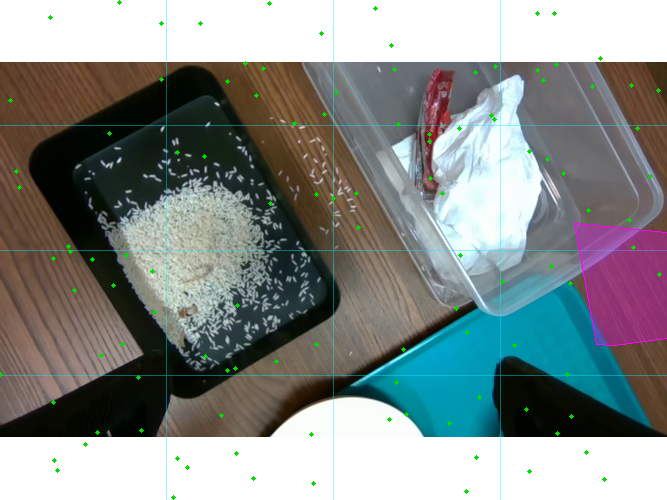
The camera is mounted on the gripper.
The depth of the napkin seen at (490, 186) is 32.7cm.
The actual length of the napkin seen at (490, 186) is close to 16.5cm.
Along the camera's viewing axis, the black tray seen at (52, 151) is 30.6cm out.
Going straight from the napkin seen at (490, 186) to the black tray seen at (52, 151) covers 41.1cm.
